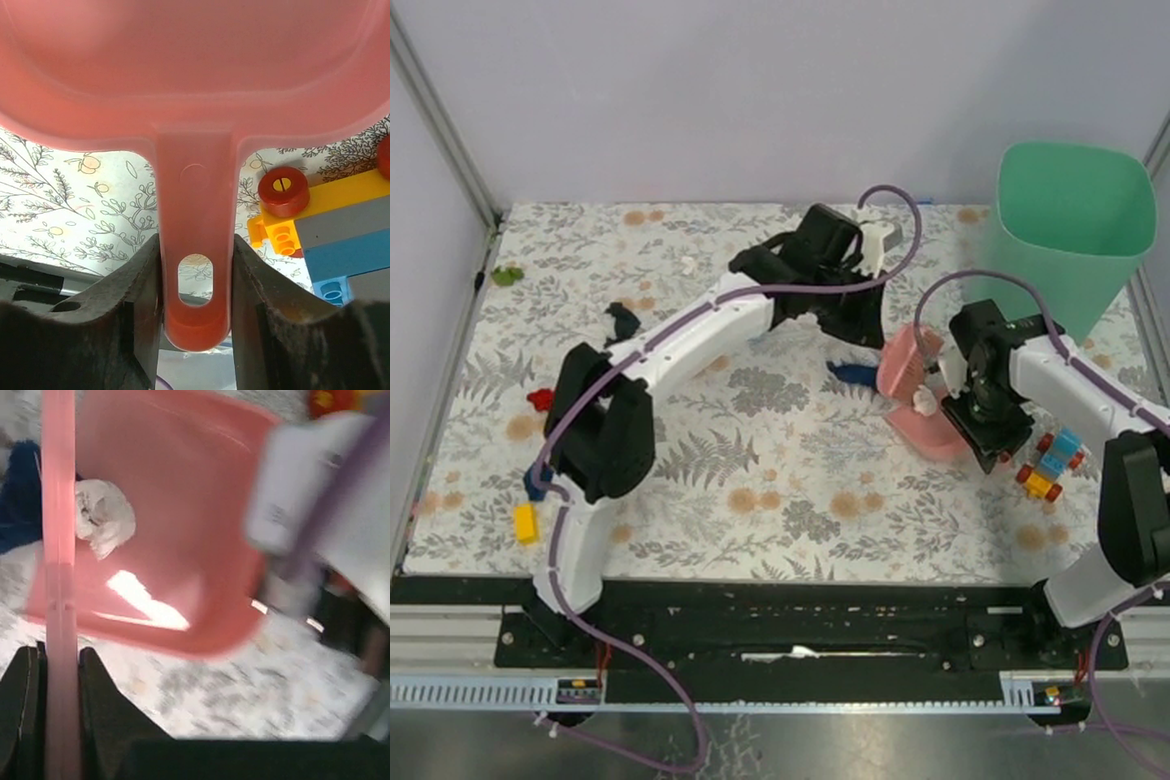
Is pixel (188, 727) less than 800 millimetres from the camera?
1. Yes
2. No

1

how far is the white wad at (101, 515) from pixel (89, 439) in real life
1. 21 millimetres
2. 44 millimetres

2

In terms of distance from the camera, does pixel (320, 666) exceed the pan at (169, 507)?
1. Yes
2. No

1

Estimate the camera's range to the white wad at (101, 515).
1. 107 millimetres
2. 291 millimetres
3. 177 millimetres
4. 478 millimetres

2

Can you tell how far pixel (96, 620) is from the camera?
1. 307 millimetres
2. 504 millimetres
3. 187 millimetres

1

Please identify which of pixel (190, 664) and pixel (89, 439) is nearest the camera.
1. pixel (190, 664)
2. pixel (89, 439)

2

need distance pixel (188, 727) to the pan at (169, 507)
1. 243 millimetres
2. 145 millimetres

2

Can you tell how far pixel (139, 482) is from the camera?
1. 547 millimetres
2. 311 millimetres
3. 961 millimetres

2

